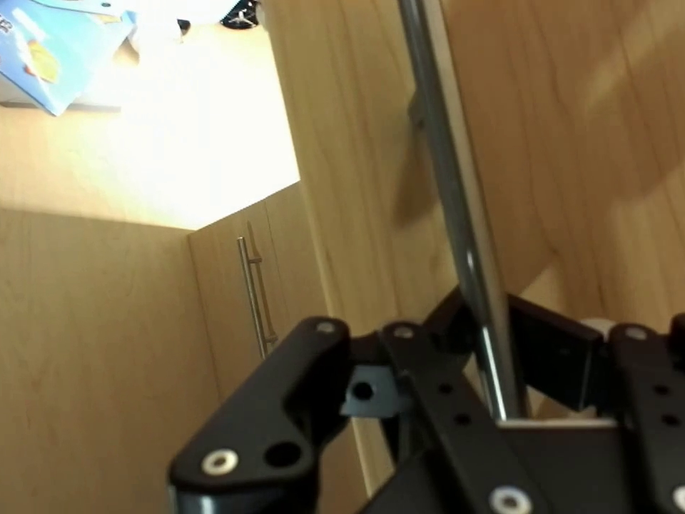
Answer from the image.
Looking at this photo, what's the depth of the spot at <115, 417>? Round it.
About 0.94 metres from the camera.

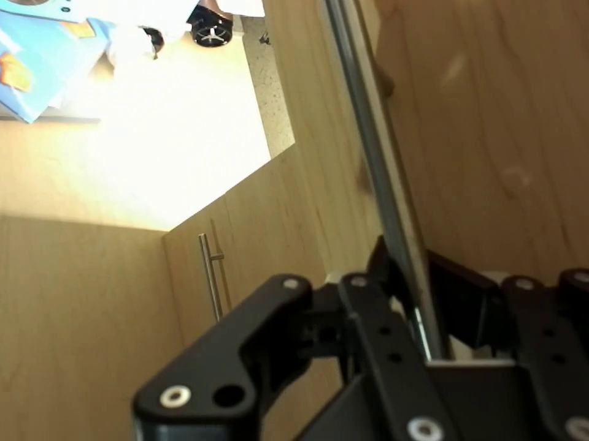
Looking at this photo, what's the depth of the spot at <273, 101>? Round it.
About 1.06 metres from the camera.

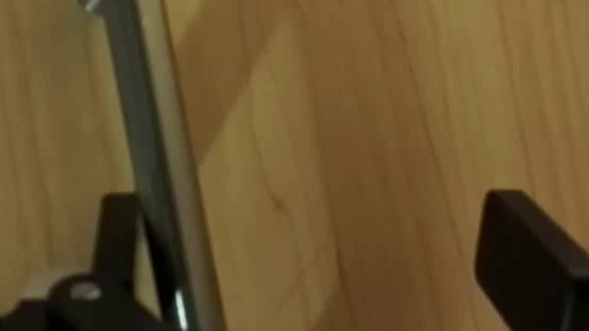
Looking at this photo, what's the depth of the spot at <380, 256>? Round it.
About 0.21 metres from the camera.

